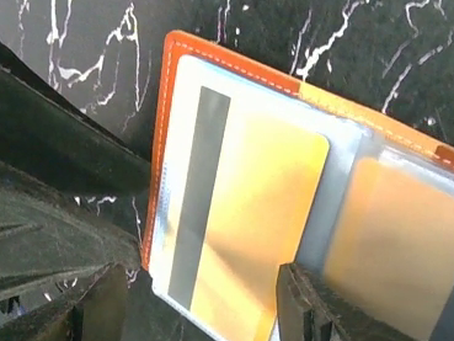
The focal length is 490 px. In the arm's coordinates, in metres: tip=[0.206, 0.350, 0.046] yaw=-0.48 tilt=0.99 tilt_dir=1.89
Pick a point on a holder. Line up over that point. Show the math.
Holder: pixel (160, 150)
Going straight down, the gripper lands at: (242, 257)
Offset right in the picture ~ -0.041 m
Offset up in the picture ~ 0.032 m
Picture right, in the arm's axes = (cos(yaw), sin(yaw)) = (cos(-0.48), sin(-0.48)) = (0.887, -0.462)
Picture up, in the arm's axes = (-sin(yaw), cos(yaw)) = (0.462, 0.887)
Move = offset right * picture right + offset up * picture up = -0.041 * (0.887, -0.462) + 0.032 * (0.462, 0.887) = (-0.022, 0.047) m
Target = tip + move = (0.206, 0.350) + (-0.022, 0.047) = (0.184, 0.397) m
Length of the move = sqrt((-0.022)**2 + 0.047**2) = 0.052 m
Lined up to begin with (within 0.02 m)? 0.052 >= 0.02, so no
